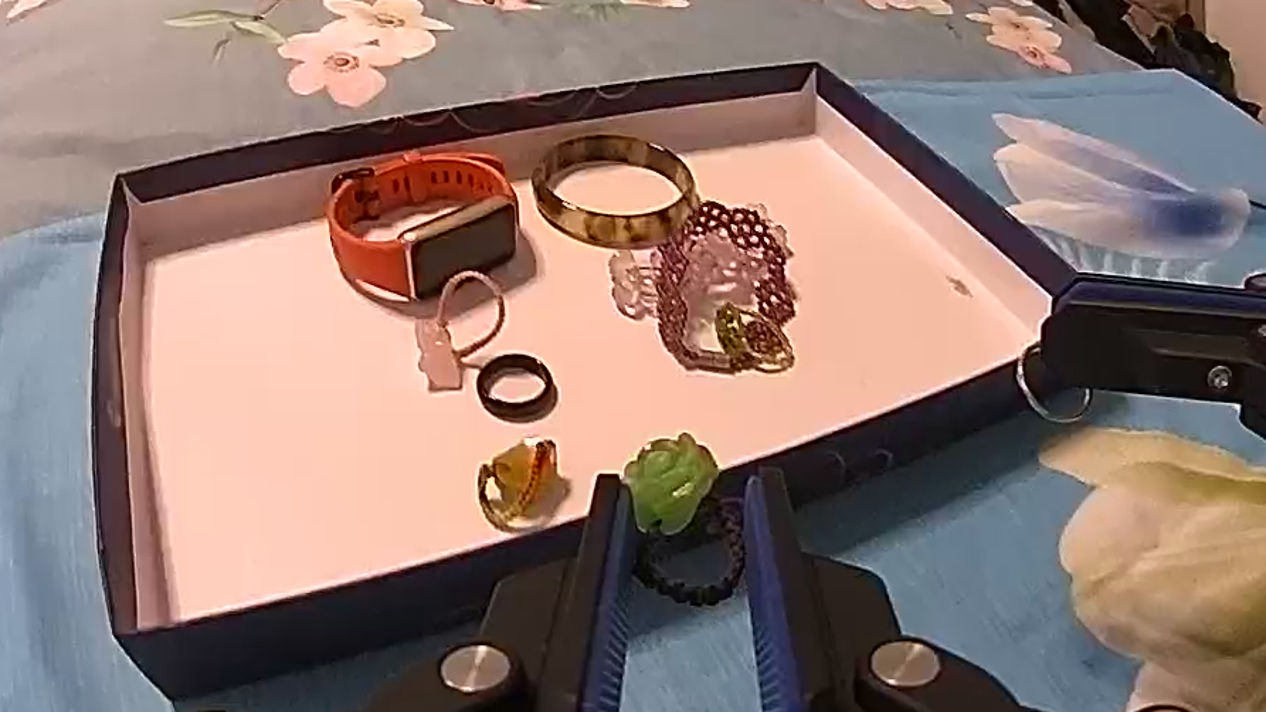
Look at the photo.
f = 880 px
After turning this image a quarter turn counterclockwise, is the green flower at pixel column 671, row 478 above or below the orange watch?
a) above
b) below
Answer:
a) above
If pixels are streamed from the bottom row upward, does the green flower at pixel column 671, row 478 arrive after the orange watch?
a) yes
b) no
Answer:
b) no
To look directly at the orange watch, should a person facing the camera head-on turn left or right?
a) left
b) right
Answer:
b) right
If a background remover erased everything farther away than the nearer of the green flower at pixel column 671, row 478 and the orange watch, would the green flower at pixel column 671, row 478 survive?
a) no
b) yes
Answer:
b) yes
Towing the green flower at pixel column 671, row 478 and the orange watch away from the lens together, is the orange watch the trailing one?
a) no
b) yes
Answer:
a) no
